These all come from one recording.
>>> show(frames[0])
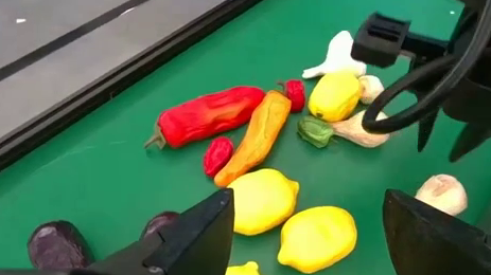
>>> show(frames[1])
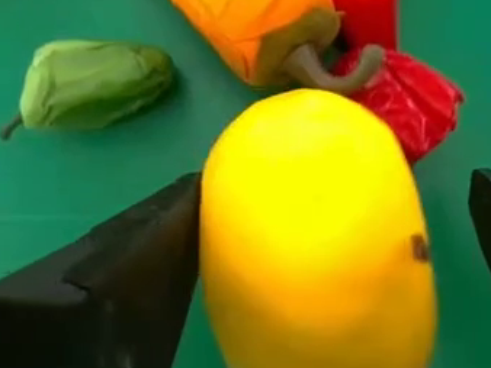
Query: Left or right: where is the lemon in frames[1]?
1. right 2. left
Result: 1
